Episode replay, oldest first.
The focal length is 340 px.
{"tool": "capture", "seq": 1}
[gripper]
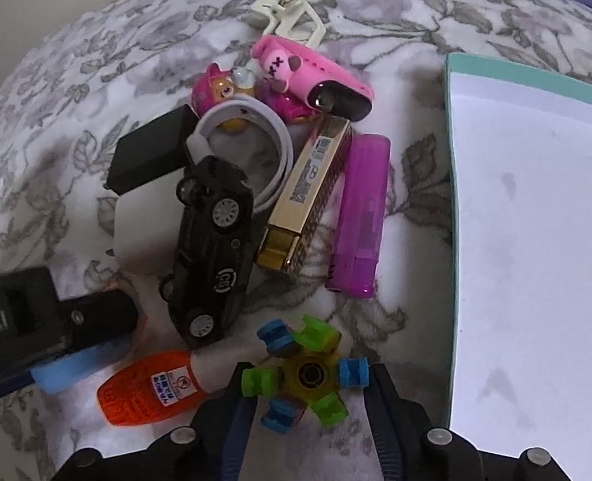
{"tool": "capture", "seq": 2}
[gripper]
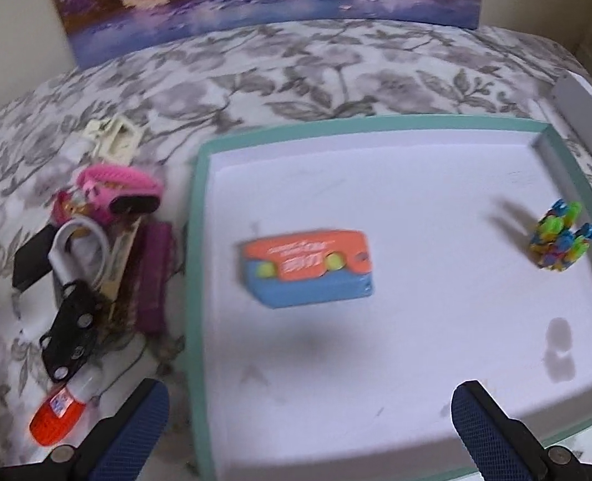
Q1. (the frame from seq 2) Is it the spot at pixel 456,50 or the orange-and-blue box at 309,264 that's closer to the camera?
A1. the orange-and-blue box at 309,264

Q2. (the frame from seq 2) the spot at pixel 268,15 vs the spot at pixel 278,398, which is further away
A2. the spot at pixel 268,15

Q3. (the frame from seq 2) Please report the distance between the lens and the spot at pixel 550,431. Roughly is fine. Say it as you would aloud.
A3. fourteen centimetres

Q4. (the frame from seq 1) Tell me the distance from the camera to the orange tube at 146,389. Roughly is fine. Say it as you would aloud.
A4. twelve centimetres

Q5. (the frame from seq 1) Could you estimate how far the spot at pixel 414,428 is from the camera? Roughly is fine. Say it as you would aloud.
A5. seven centimetres

